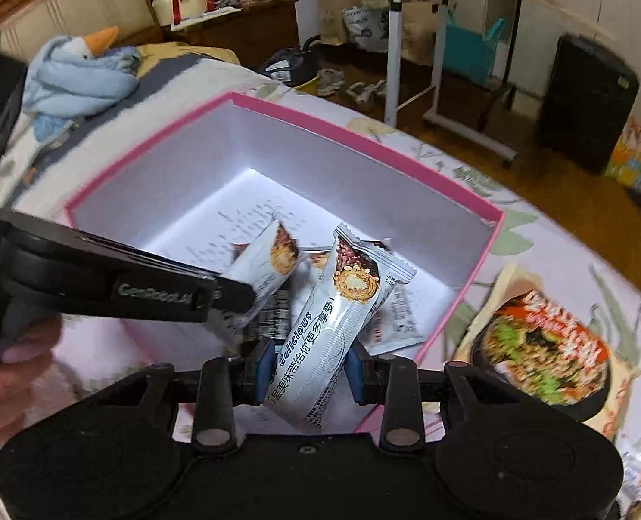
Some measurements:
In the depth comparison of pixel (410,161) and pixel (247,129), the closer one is pixel (410,161).
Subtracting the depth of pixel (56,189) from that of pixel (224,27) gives thirty-five centimetres.
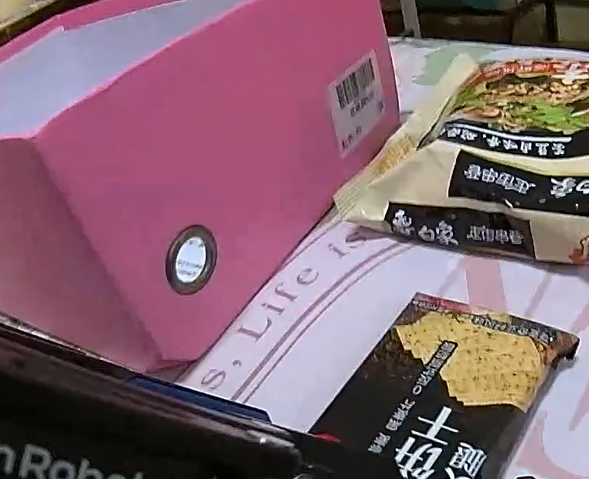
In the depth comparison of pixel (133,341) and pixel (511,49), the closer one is pixel (133,341).
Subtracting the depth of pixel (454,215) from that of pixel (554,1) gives one hundred twenty-one centimetres.
